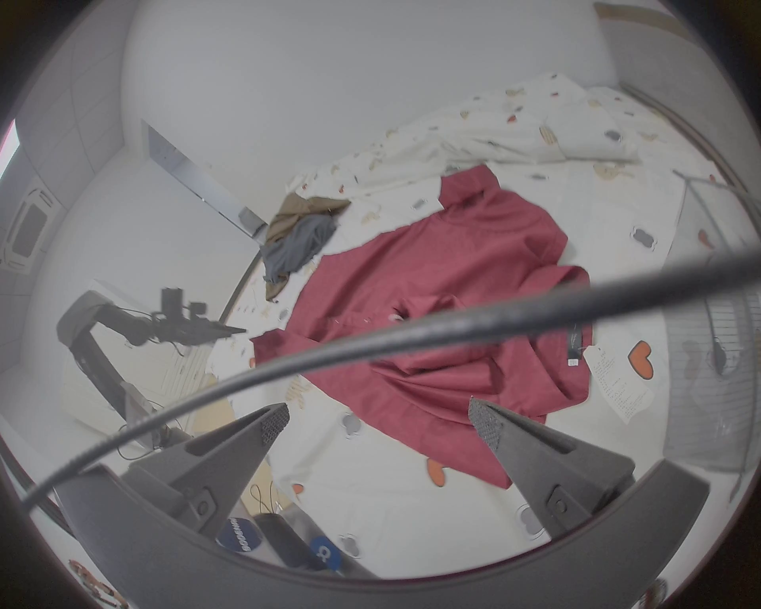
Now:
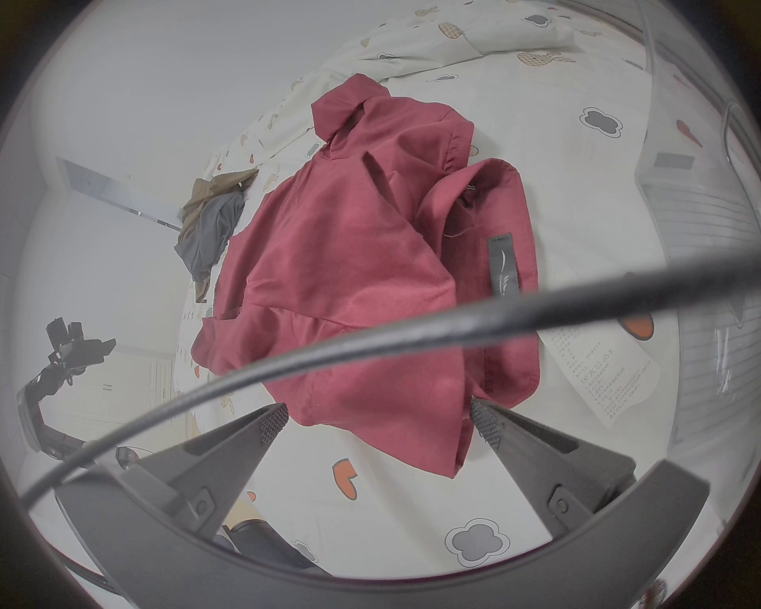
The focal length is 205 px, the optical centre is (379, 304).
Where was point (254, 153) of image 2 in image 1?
[345, 185]
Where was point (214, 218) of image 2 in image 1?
[308, 233]
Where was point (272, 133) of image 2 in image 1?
[371, 174]
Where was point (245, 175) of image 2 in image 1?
[339, 204]
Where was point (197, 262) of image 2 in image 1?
[280, 266]
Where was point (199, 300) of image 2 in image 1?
[269, 299]
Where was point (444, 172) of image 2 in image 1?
[543, 263]
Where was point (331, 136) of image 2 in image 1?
[450, 205]
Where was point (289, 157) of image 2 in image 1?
[390, 202]
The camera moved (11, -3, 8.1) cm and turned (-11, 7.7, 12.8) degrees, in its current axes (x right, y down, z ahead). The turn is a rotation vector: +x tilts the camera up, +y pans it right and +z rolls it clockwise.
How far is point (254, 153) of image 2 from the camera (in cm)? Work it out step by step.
Match in image 1: (345, 185)
Lens distortion: too large to triangulate
Estimated depth ≈ 64.5 cm
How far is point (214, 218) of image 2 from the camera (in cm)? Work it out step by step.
Match in image 1: (308, 233)
Lens distortion: too large to triangulate
Estimated depth ≈ 48.1 cm
